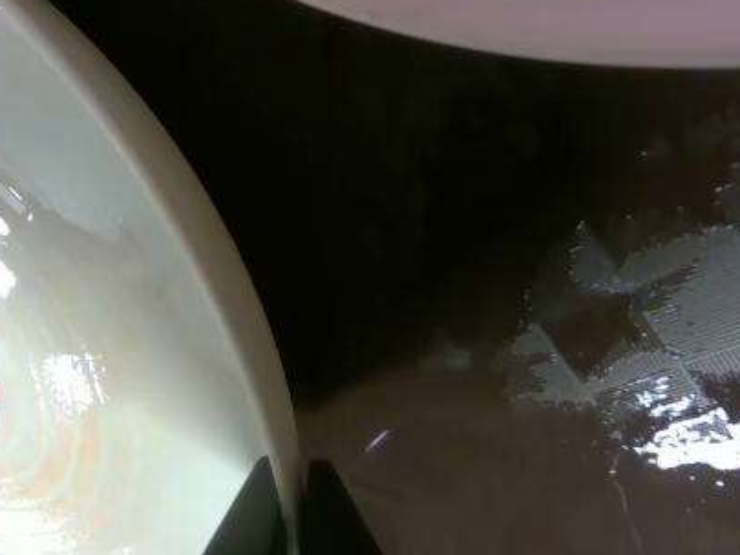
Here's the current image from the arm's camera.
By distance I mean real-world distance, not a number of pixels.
Give an estimate of the distance between pixel (x=527, y=143) and pixel (x=181, y=459). Round it. Don't use digits.
=> Eight centimetres.
Estimate the real-world distance between pixel (x=711, y=283) and pixel (x=510, y=512). Round it. Don't use digits.
=> Five centimetres.
Is pixel (x=510, y=512) in excess of 20 centimetres from the lens?
=> No.
Tell me the distance from the camera to pixel (x=419, y=324). Round it. Don't use digits.
=> Ten centimetres.
Is pixel (x=527, y=143) out past 11 centimetres from the camera?
=> No.
20 centimetres — is pixel (x=550, y=446) closer than that to the camera?
=> Yes.
Tell me how far into the scene pixel (x=181, y=459) sits, measured from the camera. Round it. Don't use digits.
=> Eleven centimetres.
i need the depth for pixel (x=711, y=283)
Round it. Don't use digits.
=> Eight centimetres.
